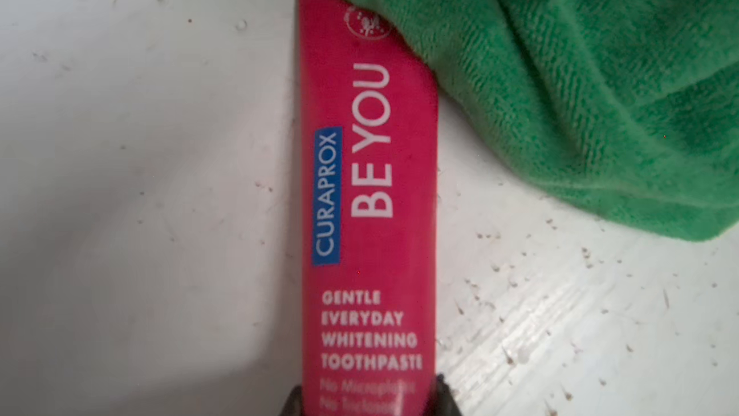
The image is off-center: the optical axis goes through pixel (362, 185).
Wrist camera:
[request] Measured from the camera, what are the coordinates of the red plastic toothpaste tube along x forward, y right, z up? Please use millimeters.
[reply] (97, 1, 24)
